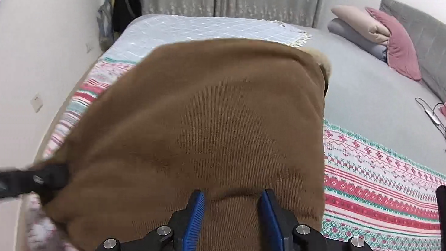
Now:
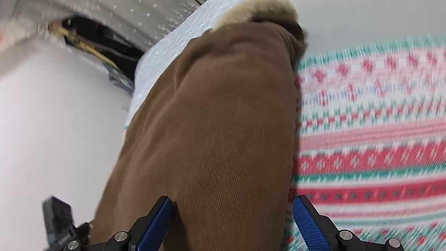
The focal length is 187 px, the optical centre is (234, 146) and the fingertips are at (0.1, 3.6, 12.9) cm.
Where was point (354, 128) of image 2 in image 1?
[344, 170]
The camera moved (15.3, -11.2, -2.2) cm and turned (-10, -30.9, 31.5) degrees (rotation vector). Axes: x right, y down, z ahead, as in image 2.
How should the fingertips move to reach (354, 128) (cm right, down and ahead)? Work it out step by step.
Match in image 1: (344, 170)
Lens distortion: too large to triangulate
Estimated depth ≈ 15.4 cm
Right of the camera ≈ 11.6 cm
Down from the camera ≈ -1.8 cm
Offset = (right, down, depth) - fingertips = (11.6, -1.8, 15.4) - (0.1, 3.6, 12.9) = (11.5, -5.4, 2.5) cm
Is that point where the fingertips would close? no
